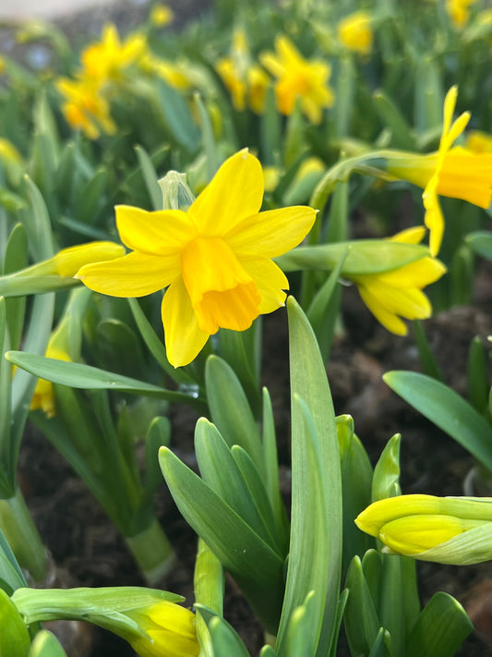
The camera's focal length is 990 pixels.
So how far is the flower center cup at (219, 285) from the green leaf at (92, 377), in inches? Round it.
2 in
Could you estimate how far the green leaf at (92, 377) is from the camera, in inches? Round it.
10 in
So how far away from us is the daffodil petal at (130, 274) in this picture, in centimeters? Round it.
23 cm
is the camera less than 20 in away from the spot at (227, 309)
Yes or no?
yes
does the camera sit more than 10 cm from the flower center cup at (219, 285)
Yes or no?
yes
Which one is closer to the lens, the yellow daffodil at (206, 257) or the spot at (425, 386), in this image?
the yellow daffodil at (206, 257)
